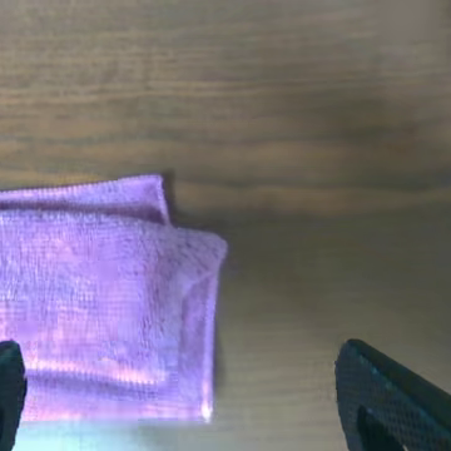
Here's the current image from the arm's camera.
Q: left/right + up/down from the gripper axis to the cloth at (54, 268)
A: It's 0.062 metres left and 0.036 metres down in the gripper's frame.
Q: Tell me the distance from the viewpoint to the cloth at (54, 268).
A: 0.207 metres from the camera.
